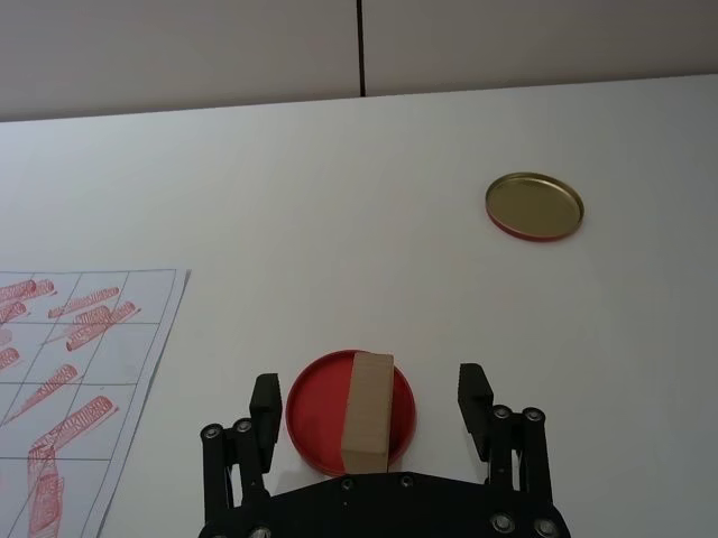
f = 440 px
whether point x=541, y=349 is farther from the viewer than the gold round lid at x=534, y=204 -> nope
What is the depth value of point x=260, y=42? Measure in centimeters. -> The range from the camera to point x=260, y=42 is 38.1 centimeters.
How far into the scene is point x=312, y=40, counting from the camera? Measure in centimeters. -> Looking through the camera, point x=312, y=40 is about 38.3 centimeters away.
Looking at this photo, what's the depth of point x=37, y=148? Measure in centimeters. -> From the viewpoint of this photo, point x=37, y=148 is 37.9 centimeters away.
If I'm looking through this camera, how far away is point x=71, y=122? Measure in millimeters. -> In this image, the depth of point x=71, y=122 is roughly 402 millimeters.
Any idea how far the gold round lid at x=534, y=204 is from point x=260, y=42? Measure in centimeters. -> Measured in 3D, the distance from the gold round lid at x=534, y=204 to point x=260, y=42 is 26.8 centimeters.
